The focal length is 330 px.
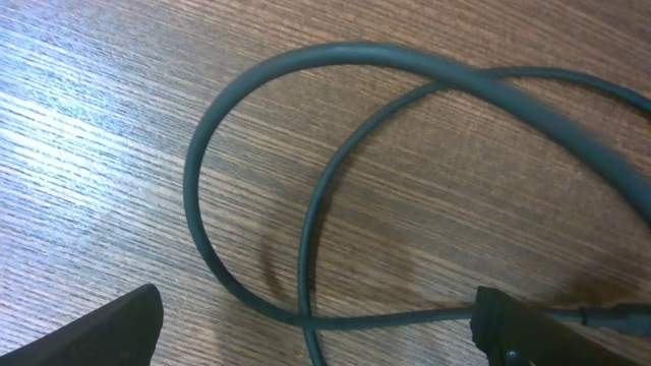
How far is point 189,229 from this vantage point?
12.1 centimetres

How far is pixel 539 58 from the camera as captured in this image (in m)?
0.143

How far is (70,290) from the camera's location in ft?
0.379

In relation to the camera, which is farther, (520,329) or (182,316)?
(182,316)

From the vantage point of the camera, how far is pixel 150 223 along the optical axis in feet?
0.396

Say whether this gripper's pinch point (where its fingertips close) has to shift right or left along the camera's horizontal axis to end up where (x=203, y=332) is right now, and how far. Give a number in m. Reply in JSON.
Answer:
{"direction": "left", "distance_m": 0.042}

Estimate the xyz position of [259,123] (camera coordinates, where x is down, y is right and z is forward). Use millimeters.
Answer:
(-23, -24, 129)

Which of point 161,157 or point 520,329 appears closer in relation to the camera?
point 520,329

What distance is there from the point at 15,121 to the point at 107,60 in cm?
4.0

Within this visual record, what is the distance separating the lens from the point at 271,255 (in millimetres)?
122

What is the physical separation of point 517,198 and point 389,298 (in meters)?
0.066

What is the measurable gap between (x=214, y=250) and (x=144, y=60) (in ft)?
0.261

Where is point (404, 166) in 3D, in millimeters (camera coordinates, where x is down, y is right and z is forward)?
(-6, 33, 131)

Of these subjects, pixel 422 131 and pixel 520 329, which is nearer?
pixel 520 329

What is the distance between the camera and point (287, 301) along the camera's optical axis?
4.76 inches

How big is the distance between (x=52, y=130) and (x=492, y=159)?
172mm

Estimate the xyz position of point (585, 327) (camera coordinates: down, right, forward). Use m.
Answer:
(0.057, 0.103, 0.128)

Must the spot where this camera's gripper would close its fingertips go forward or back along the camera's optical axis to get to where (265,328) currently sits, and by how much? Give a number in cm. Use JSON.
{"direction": "forward", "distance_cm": 2.4}

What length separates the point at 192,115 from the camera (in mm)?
127

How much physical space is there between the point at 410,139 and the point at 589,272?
0.294 ft

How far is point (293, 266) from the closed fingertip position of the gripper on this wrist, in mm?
30

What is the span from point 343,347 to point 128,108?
12.1cm

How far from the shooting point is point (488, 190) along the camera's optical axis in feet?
0.435

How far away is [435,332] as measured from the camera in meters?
0.123

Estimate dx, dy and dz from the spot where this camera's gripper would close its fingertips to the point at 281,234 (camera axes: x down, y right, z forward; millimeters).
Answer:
(-15, -15, 29)
